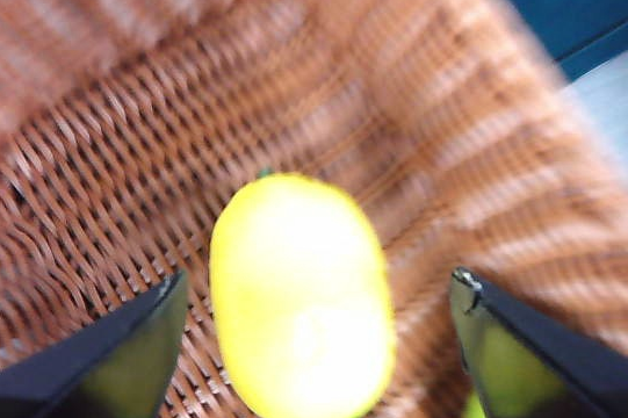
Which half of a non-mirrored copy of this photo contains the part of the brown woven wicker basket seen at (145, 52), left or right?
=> Left.
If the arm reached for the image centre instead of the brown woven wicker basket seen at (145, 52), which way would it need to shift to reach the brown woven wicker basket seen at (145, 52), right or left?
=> Left.
